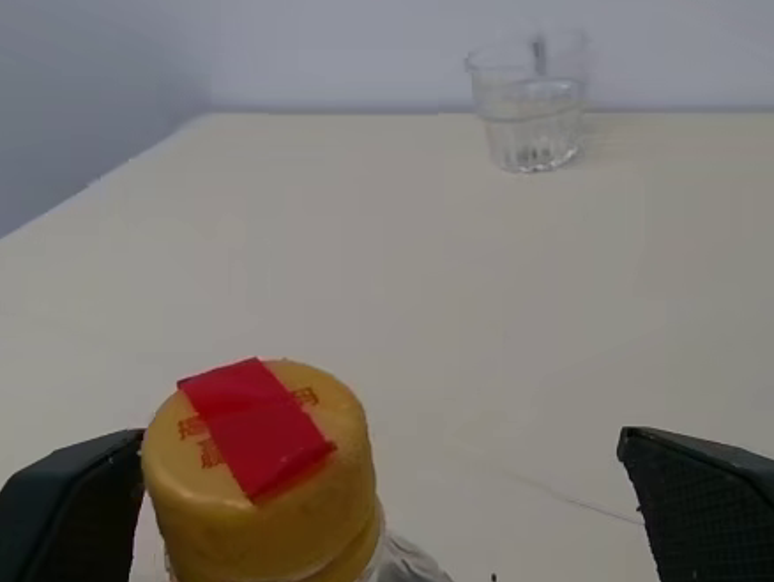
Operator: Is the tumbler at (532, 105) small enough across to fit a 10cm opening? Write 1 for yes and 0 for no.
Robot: 1
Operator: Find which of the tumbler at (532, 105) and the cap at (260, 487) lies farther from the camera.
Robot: The farther one is the tumbler.
